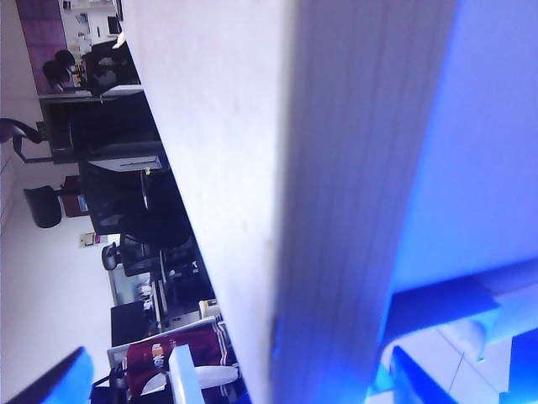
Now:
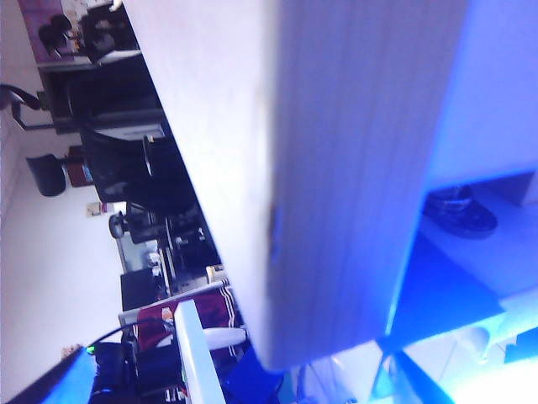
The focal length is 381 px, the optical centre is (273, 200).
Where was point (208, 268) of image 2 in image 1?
[201, 303]
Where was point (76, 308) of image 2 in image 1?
[63, 342]
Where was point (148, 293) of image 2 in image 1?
[138, 327]
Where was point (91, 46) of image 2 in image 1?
[93, 80]
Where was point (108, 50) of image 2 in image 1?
[109, 85]
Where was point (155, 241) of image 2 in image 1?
[147, 274]
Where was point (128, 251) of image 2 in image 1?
[119, 283]
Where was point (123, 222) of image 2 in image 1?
[117, 253]
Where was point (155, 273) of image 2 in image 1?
[147, 306]
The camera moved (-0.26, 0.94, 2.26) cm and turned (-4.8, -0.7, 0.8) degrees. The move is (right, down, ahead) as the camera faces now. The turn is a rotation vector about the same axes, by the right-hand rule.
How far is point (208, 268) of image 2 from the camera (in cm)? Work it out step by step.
Same point in image 1: (201, 303)
Lens distortion: small
With the camera's turn undone = (201, 303) rotated by (4.8, 0.7, -0.8) degrees = (208, 270)
Disparity in y = 270 − 268 = 2 px, too small to triangulate
Estimated depth ≈ 359.6 cm
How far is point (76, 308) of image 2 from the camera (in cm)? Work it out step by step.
Same point in image 1: (63, 342)
Lens distortion: small
With the camera's turn undone = (63, 342) rotated by (4.8, 0.7, -0.8) degrees = (76, 309)
Disparity in y = 309 − 308 = 1 px, too small to triangulate
Estimated depth ≈ 348.3 cm
